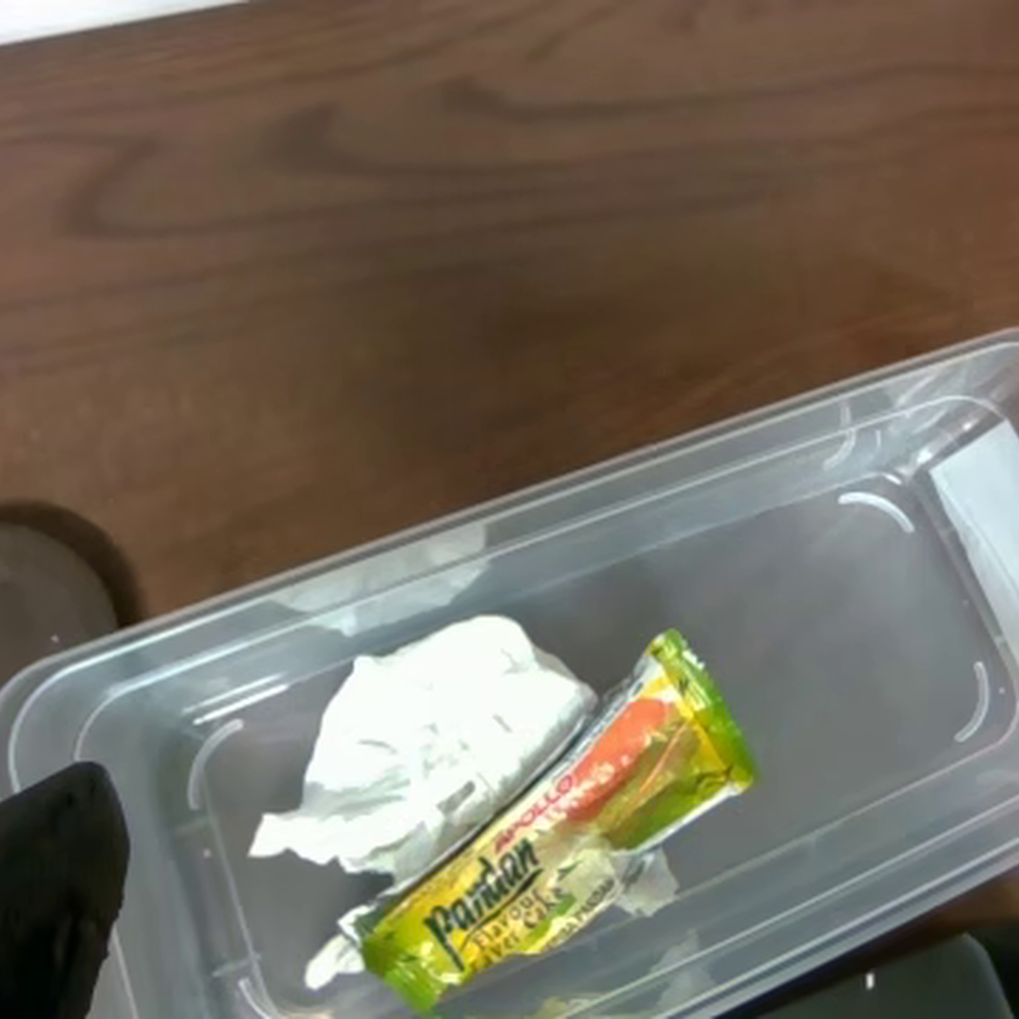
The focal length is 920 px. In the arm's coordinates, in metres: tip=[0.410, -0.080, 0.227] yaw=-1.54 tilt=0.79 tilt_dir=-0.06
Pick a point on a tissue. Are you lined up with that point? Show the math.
Tissue: pixel (431, 740)
Where the gripper would land if lowered straight down: (495, 843)
Error right in the picture ≈ -0.021 m
Error up in the picture ≈ 0.031 m
Picture right, in the arm's axes = (cos(yaw), sin(yaw)) = (cos(-1.54), sin(-1.54)) = (0.031, -1.000)
Picture up, in the arm's axes = (-sin(yaw), cos(yaw)) = (1.000, 0.031)
Move = error right × picture right + error up × picture up = -0.021 × (0.031, -1.000) + 0.031 × (1.000, 0.031) = (0.030, 0.022) m
Goal = tip + move = (0.410, -0.080) + (0.030, 0.022) = (0.440, -0.058) m
Length of the move = √(0.030² + 0.022²) = 0.037 m
Lined up (within 0.02 m)? 0.037 ≥ 0.02, so no
